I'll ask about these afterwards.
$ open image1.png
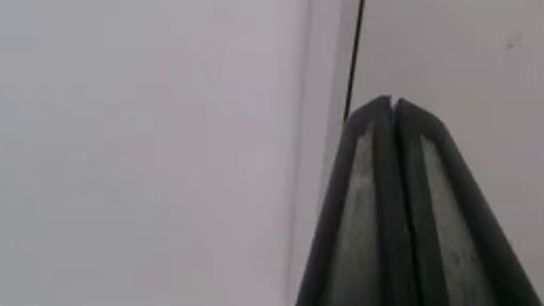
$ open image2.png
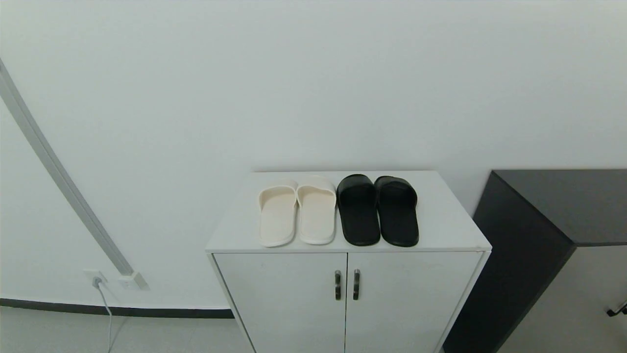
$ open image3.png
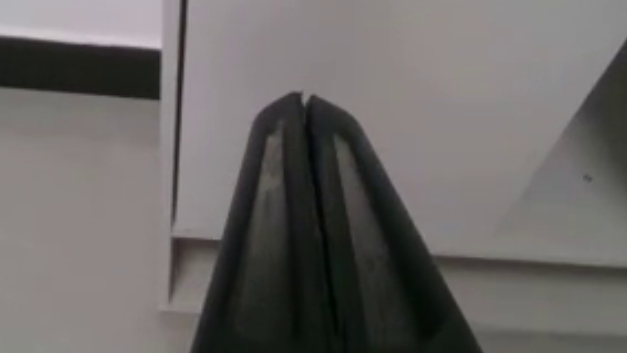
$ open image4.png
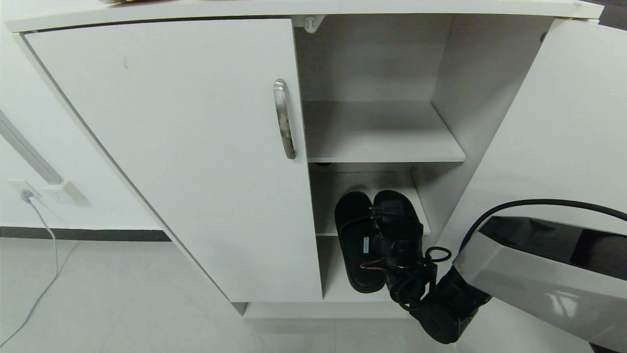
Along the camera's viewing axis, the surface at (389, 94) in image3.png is 38.4 centimetres out.
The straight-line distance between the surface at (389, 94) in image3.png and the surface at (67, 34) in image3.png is 37.1 centimetres.
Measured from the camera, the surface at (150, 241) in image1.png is 78.8 centimetres away.
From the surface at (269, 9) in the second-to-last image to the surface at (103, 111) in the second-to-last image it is 37.7 centimetres.
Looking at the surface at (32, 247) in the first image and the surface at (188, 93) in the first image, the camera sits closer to the surface at (188, 93) in the first image.
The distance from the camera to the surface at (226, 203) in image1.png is 74.7 centimetres.
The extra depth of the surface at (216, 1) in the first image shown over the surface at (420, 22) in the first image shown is 27.8 centimetres.
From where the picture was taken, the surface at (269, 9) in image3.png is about 33.1 centimetres away.
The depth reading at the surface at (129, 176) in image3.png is 63.5 centimetres.
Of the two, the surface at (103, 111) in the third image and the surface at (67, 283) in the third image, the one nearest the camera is the surface at (67, 283) in the third image.
